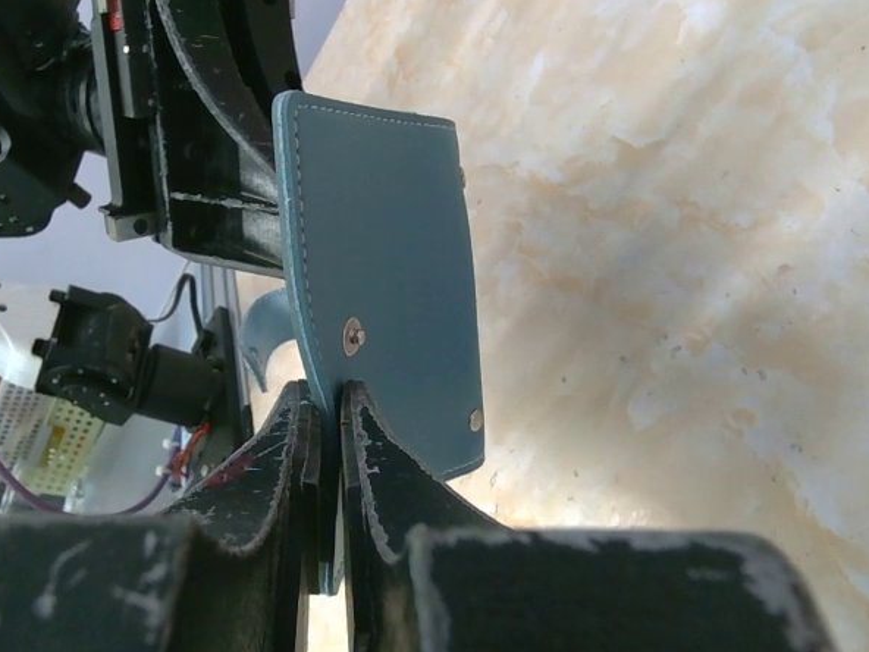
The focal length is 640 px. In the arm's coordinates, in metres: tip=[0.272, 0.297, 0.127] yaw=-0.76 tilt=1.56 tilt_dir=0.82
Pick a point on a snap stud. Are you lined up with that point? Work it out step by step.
Snap stud: at (354, 337)
Spot straight below the gripper: (634, 503)
Offset right in the picture ~ 0.023 m, after correcting for the viewing angle (in raw pixels, the point is left of the landing spot)
Offset up in the picture ~ -0.001 m
Picture right, in the arm's axes = (cos(yaw), sin(yaw)) = (cos(-0.76), sin(-0.76)) = (0.725, -0.689)
Picture up, in the arm's axes = (-sin(yaw), cos(yaw)) = (0.689, 0.725)
Move = offset right * picture right + offset up * picture up = 0.023 * (0.725, -0.689) + (-0.001) * (0.689, 0.725) = (0.016, -0.017) m
Target = tip + move = (0.272, 0.297) + (0.016, -0.017) = (0.288, 0.280) m
Distance to move = sqrt(0.016**2 + (-0.017)**2) = 0.023 m
Lined up (within 0.02 m)? 0.023 >= 0.02, so no
